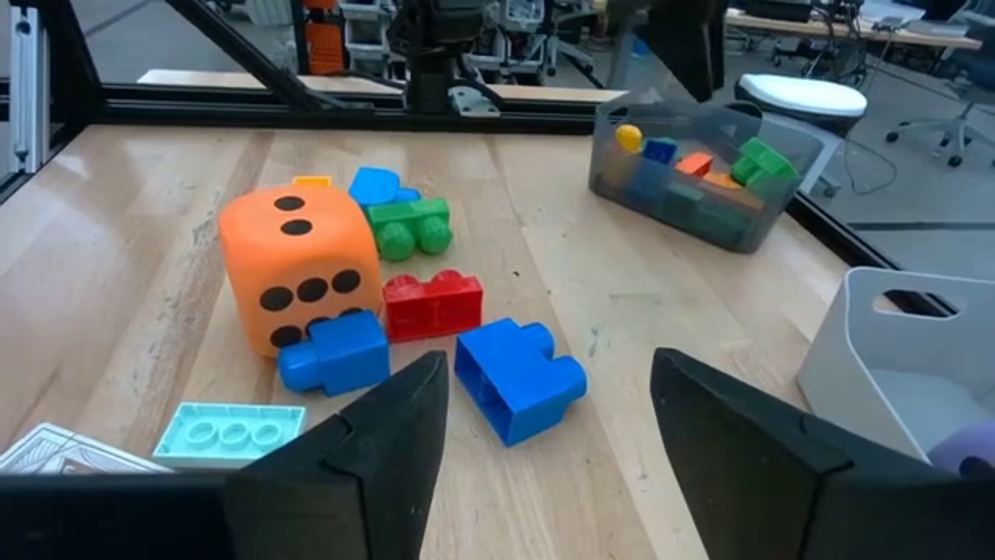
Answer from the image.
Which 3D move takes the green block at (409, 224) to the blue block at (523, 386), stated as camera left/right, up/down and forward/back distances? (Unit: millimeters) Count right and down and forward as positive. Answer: [83, 101, -123]
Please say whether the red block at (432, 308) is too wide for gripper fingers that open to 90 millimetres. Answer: no
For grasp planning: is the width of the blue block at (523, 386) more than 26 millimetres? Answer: yes
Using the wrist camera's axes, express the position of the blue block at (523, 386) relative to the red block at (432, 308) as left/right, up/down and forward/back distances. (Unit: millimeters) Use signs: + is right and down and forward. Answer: [56, 39, -52]
